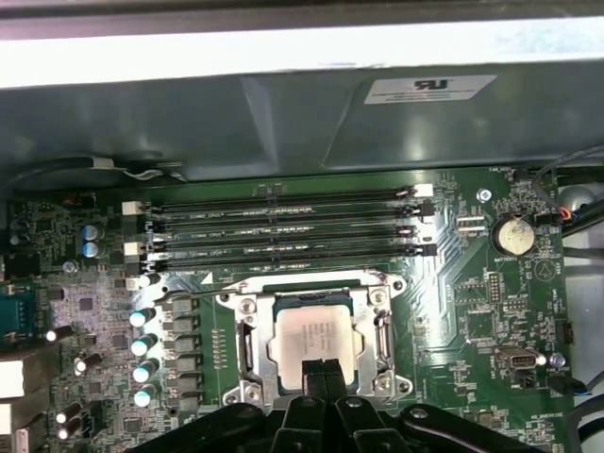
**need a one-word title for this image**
Motherboard

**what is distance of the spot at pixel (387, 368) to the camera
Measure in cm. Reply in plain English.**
In camera coordinates, the spot at pixel (387, 368) has a depth of 20.0 cm.

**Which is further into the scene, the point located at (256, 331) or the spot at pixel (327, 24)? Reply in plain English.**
Of the point located at (256, 331) and the spot at pixel (327, 24), the more distant from the viewpoint is the point located at (256, 331).

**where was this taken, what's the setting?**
Inside an open metal computer case

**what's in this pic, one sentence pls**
A black gripper reaches over a green motherboard with an exposed CPU in its socket, memory slots and a coin battery, inside a metal case.

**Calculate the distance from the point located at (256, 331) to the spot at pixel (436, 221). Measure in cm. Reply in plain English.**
The straight-line distance between the point located at (256, 331) and the spot at pixel (436, 221) is 11.5 cm.

